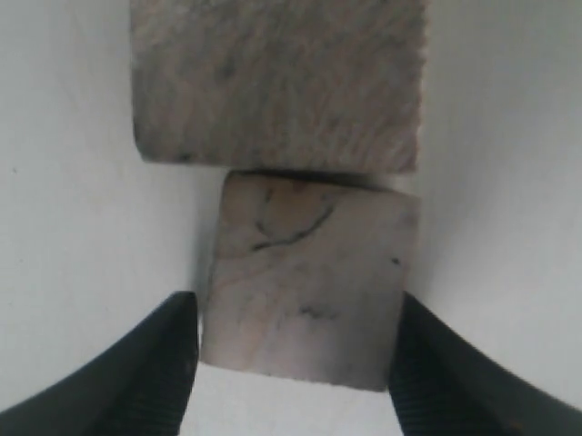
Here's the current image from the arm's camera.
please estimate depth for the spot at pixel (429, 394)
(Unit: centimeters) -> ~8.9 cm
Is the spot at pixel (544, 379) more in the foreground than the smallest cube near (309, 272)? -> No
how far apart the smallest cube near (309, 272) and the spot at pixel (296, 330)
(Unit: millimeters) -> ~11 mm
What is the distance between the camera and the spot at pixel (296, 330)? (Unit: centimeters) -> ~8.5 cm
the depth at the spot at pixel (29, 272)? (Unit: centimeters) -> ~13.7 cm
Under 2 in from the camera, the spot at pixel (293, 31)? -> No
